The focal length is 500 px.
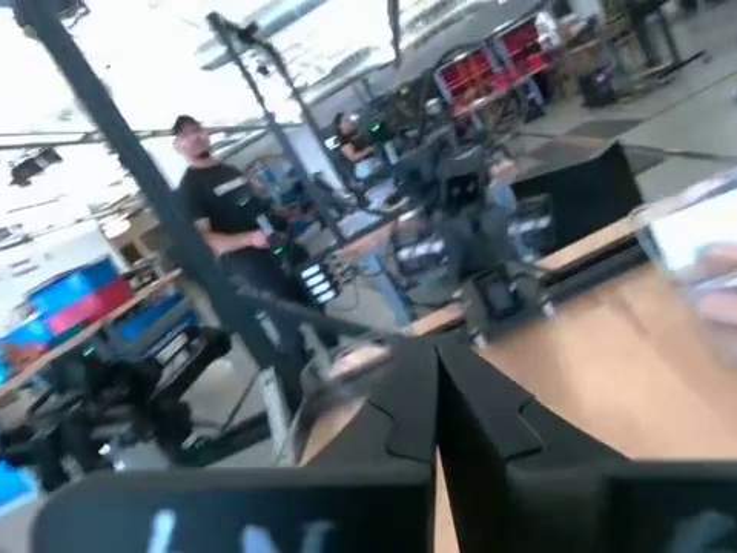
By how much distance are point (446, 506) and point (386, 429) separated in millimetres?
457

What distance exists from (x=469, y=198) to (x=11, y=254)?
519.3cm

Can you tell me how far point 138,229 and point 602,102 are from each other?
204.02 inches

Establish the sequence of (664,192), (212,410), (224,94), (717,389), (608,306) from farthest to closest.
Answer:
(224,94), (212,410), (664,192), (608,306), (717,389)

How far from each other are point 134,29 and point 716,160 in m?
4.58

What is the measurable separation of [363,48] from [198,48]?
158.4cm

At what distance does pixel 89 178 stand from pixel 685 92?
19.218ft

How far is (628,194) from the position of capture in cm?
249.2

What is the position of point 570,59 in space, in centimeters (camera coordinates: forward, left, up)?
(531.9, -223.9, 240.6)

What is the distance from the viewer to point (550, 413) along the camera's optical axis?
0.217 ft

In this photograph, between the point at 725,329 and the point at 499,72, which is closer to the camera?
the point at 725,329

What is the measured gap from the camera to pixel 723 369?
427mm

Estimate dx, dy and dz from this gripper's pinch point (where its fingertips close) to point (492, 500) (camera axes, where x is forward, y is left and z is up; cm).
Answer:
(-4.6, 0.0, -1.1)

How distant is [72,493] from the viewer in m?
0.04

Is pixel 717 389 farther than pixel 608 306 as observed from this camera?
No

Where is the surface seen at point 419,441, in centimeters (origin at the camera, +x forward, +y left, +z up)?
(6.1, -0.6, -2.1)

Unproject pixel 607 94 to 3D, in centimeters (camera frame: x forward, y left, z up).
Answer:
(534.5, -266.8, 203.1)

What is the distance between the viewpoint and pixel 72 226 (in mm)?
4786

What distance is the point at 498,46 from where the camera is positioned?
17.275 ft

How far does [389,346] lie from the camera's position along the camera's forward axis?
0.73 metres

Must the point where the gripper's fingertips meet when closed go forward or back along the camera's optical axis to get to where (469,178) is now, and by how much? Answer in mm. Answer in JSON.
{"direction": "forward", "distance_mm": 456}

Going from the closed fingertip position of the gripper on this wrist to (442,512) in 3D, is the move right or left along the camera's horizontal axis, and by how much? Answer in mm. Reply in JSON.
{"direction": "right", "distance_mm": 55}

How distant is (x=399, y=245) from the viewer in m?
0.57

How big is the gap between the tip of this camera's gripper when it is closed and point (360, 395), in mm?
675

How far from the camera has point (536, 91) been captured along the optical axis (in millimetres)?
5410

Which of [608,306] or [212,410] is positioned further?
[212,410]

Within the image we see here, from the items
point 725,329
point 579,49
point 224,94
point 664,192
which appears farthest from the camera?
point 579,49
